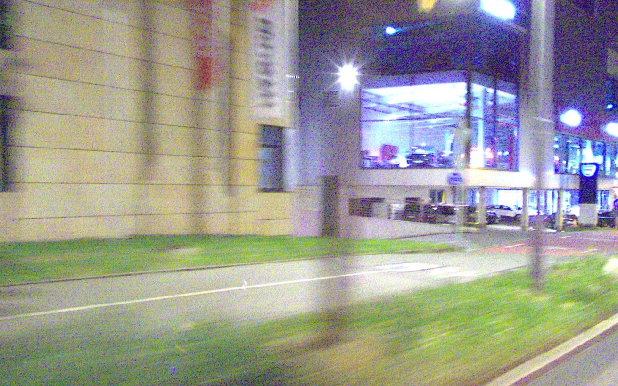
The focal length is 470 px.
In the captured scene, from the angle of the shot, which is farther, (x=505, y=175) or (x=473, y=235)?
(x=505, y=175)

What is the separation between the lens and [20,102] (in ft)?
35.5

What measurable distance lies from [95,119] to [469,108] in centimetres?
2177

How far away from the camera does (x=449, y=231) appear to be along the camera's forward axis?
23.1m

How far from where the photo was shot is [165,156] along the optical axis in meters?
13.6

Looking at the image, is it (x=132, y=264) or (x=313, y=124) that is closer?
(x=132, y=264)

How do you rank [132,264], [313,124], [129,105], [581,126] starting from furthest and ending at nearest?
[581,126], [313,124], [129,105], [132,264]

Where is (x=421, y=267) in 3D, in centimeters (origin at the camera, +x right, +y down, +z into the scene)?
(234, 151, 1009)

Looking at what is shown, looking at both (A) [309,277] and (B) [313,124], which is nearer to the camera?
(A) [309,277]

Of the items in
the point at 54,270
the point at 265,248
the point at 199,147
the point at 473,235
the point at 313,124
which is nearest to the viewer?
the point at 54,270

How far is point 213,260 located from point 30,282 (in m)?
3.41

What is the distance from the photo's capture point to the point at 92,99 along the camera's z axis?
12087mm

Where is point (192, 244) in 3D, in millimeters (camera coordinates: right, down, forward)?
(-2392, 1014, 9387)

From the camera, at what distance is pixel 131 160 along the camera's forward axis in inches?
506

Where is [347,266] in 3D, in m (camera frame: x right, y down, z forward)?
(0.76, 1.46, 9.75)

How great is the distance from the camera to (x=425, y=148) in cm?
2853

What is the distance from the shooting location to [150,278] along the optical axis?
7.38 m

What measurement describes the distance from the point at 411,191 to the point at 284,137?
690 inches

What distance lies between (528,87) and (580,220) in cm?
1214

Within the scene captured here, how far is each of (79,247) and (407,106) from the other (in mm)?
23696

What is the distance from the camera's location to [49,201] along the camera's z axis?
11321mm

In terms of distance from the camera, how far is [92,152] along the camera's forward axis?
1206cm

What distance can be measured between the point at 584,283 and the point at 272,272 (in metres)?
4.90
